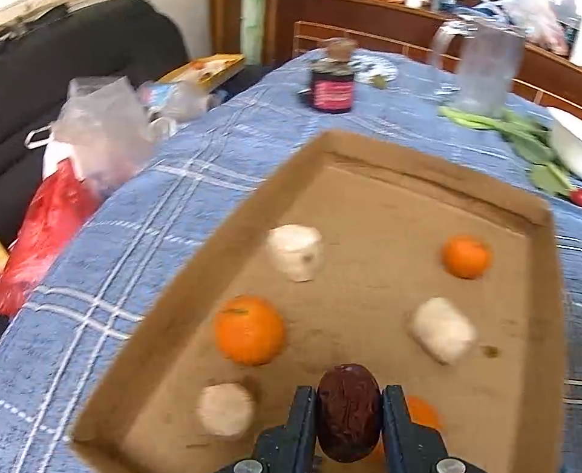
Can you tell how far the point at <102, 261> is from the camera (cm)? about 24 cm
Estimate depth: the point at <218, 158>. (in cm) about 33 cm
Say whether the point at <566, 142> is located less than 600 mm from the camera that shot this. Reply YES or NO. YES
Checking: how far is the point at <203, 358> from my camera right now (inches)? about 8 in
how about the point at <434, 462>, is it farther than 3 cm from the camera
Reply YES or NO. YES
